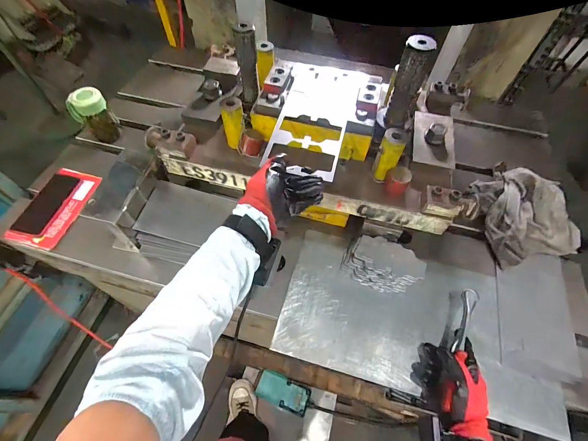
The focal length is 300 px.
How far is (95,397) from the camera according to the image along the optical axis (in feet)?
0.746

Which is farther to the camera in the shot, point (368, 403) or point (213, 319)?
point (368, 403)

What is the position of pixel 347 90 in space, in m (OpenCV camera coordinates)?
(0.104, -0.254, 0.579)

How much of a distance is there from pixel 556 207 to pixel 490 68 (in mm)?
461

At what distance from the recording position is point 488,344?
556 mm

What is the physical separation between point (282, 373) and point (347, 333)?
2.411ft

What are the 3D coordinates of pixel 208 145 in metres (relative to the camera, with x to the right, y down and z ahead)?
(-0.178, -0.157, 0.617)

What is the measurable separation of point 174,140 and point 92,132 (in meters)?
0.343

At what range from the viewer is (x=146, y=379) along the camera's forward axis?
0.237 meters

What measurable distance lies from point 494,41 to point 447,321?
77.1cm

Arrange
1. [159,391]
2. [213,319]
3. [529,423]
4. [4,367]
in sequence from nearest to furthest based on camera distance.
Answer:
[159,391], [213,319], [529,423], [4,367]

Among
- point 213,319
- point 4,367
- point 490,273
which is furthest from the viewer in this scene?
point 4,367

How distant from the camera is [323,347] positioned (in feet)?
1.744

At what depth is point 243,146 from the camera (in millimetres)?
589

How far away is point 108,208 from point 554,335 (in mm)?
849

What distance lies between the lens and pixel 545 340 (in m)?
0.543

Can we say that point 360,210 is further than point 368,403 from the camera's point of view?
No

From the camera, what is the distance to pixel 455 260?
27.53 inches

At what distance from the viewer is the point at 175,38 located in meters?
1.181

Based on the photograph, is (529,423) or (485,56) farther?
(485,56)

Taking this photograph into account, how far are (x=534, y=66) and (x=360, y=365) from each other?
205.3 centimetres

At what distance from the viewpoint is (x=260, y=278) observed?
40.2 centimetres

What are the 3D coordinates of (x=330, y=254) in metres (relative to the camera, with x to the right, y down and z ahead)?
(0.079, 0.072, 0.636)
